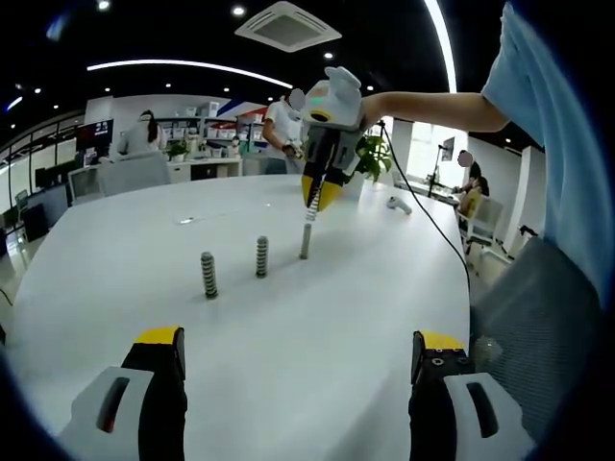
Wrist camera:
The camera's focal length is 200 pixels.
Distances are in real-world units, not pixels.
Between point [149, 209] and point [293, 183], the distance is 75.7 centimetres.
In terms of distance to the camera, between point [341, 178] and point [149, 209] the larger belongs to point [149, 209].
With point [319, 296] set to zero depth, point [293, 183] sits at 82.5 centimetres.
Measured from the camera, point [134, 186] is 80.4 centimetres away.
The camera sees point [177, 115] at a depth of 389.0 centimetres.
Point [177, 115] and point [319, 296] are 597.6 centimetres apart.
